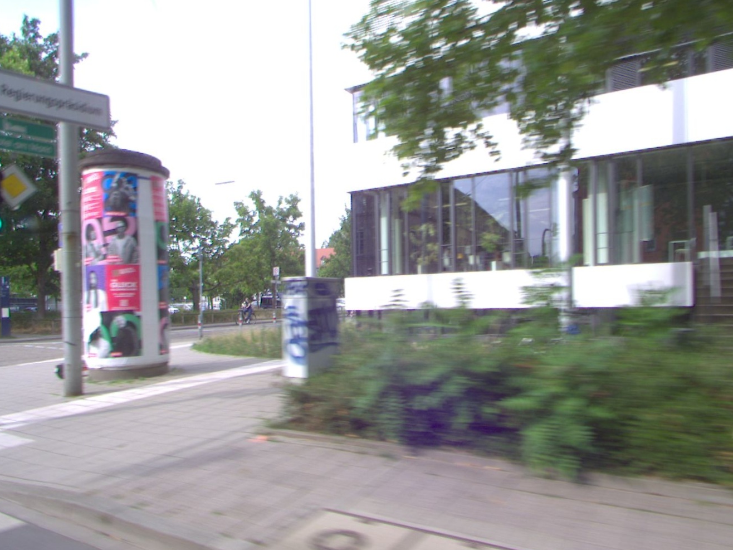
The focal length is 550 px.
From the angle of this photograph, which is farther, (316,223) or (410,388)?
(316,223)

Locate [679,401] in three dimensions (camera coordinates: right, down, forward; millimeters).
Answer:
(2288, 889, 3956)

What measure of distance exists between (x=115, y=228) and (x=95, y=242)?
0.47 metres

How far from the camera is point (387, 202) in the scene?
790 inches

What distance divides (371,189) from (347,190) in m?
1.00

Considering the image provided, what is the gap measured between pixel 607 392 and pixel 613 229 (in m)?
12.8

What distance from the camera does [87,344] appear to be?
1026 cm

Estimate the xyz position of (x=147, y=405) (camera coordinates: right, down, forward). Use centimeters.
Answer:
(-308, 177, 762)

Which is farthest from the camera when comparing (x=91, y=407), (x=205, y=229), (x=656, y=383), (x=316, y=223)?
(x=205, y=229)

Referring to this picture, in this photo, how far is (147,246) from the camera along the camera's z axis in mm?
10335

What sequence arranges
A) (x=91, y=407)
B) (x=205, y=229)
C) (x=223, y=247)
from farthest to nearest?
(x=223, y=247), (x=205, y=229), (x=91, y=407)

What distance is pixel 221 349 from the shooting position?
14162 mm

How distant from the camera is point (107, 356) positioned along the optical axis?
994 centimetres

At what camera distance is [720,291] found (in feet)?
32.5

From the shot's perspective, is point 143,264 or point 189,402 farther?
point 143,264

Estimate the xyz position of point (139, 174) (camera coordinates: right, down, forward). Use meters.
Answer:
(-4.21, -1.78, 10.24)

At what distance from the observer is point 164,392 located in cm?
852

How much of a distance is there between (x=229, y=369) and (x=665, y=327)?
26.7ft

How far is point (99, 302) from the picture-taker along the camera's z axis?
9963mm

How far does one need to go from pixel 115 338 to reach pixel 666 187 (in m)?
19.1

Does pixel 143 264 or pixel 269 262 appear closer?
pixel 143 264

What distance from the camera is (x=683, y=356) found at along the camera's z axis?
463 centimetres

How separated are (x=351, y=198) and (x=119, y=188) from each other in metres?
11.5
